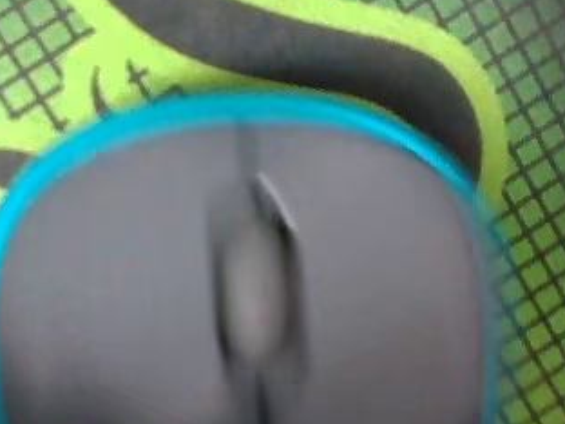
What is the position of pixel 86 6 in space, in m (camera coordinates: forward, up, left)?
(0.136, 0.025, 0.024)

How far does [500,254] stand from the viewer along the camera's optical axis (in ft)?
0.491

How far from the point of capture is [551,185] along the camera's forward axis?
14.9cm

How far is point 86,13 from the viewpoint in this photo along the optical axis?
13.6 centimetres

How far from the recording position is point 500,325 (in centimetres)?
15.1

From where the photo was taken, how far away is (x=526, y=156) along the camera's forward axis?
14.8 centimetres

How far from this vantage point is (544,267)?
15.1cm

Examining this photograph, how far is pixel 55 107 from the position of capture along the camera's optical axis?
137mm

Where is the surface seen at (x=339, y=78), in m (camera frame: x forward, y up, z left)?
(0.142, 0.017, -0.007)

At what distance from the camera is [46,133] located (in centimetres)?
13.7

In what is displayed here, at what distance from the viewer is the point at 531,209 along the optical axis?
0.149 metres

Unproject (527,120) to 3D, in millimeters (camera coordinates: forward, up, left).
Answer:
(147, 12, -32)
